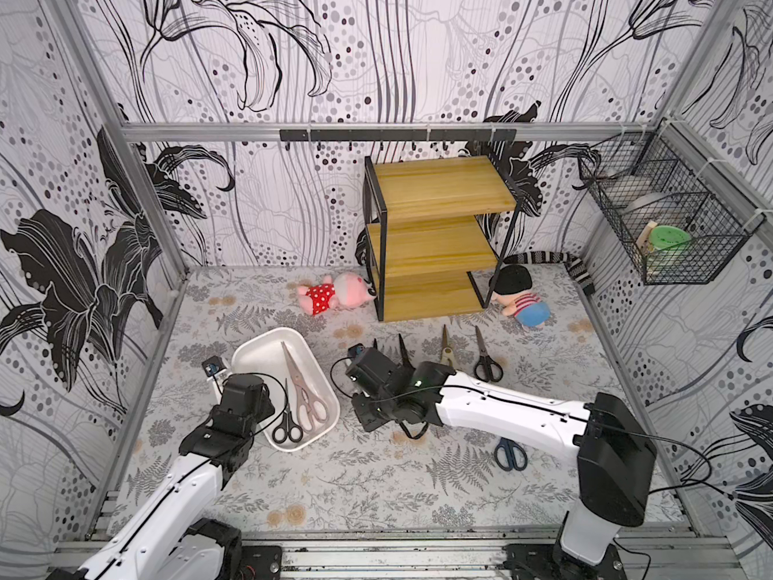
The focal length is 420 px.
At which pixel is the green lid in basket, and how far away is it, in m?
(661, 237), 0.812 m
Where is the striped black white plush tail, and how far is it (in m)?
(578, 268), 1.228 m
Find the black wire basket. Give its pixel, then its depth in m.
(683, 217), 0.901 m
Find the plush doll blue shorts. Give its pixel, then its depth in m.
(512, 284), 1.088 m
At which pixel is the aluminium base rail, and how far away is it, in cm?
(660, 566), 75.0 cm
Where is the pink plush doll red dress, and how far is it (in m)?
(347, 290), 1.096 m
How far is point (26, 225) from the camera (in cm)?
69.5
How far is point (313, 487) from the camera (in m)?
0.850
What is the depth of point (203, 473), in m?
0.549
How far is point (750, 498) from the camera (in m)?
0.731
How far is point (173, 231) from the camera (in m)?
1.164
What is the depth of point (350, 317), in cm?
113.1
